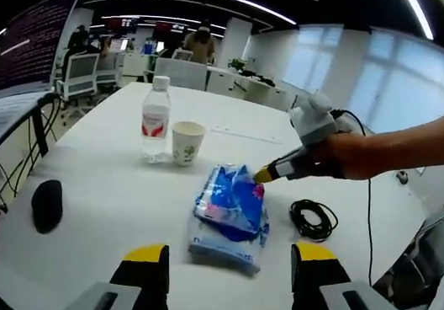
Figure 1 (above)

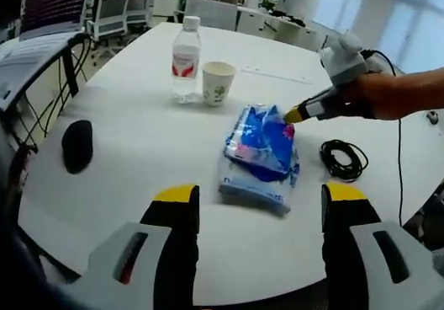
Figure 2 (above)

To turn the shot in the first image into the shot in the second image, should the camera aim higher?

no

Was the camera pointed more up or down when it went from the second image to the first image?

up

